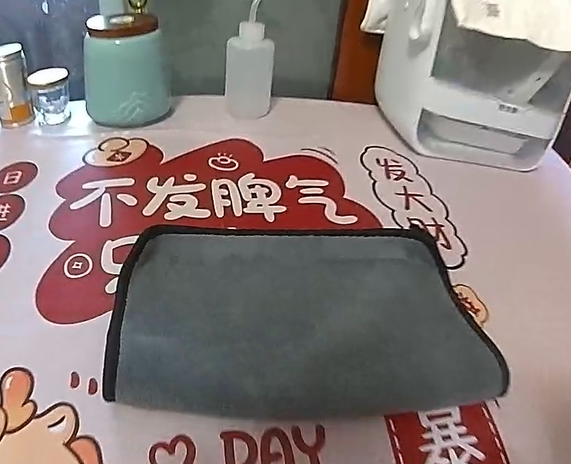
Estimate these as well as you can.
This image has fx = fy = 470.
Give the pixel coordinates of a squeeze bottle.
<247, 66>

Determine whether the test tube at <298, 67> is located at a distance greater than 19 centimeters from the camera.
Test tube not found

I'd like the distance from the camera to the spot at <117, 154>. I need it in cm.
Roughly 52.7 centimeters

Find a white appliance and give the pixel.
<486, 81>

Distance of the spot at <233, 153> from the lens, in cm?
Roughly 55.6 centimeters

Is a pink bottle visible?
Nope

Would you say the green canister is behind the spot at <463, 462>, depth-wise, from the camera's view?
Yep

distance from camera to the grey towel at <293, 323>, in cm?
Roughly 35.2 centimeters

